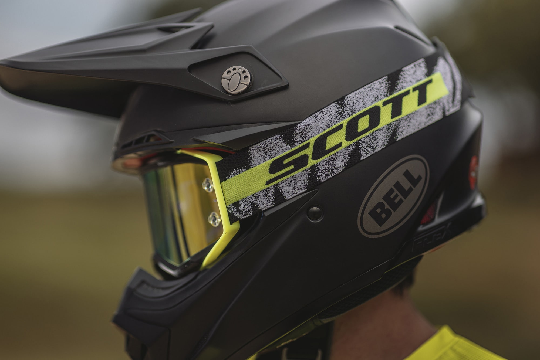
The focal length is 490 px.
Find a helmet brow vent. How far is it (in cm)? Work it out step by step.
Pixel: (147, 140)
Edge pixels: (120, 146), (171, 139)
Size in the image = √((171 − 120)² + (146 − 139)²) = 51 px
True size ≈ 4.6 cm
Depth = focal length × true size / size in the image = 490 × 4.6 / 51 = 44.2 cm
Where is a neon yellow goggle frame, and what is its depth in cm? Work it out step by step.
Pixel: (220, 205)
Edge pixels: (205, 152), (220, 253)
Size in the image = √((220 − 205)² + (253 − 152)²) = 102 px
True size ≈ 8.7 cm
Depth = focal length × true size / size in the image = 490 × 8.7 / 102 = 41.8 cm
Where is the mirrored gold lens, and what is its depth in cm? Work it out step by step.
Pixel: (182, 210)
Edge pixels: (178, 164), (184, 259)
Size in the image = √((184 − 178)² + (259 − 164)²) = 95 px
True size ≈ 9.1 cm
Depth = focal length × true size / size in the image = 490 × 9.1 / 95 = 46.9 cm
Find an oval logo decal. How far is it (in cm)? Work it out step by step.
Pixel: (393, 197)
Edge pixels: (364, 234), (424, 159)
Size in the image = √((424 − 364)² + (234 − 159)²) = 96 px
True size ≈ 8.2 cm
Depth = focal length × true size / size in the image = 490 × 8.2 / 96 = 41.9 cm
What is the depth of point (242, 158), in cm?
40.8
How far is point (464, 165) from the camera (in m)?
0.461
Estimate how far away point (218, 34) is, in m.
0.441
